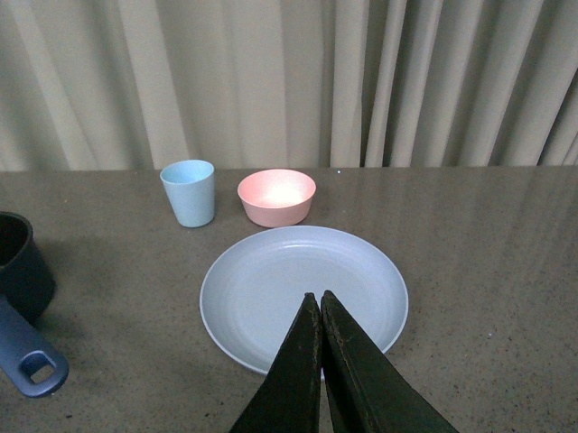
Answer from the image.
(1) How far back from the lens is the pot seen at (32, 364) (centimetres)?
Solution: 25.8 cm
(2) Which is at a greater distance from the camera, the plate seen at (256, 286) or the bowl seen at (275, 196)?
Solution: the bowl
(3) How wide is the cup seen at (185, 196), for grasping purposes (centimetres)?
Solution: 6.6 cm
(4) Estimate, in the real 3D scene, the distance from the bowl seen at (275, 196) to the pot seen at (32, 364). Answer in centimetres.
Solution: 40.6 cm
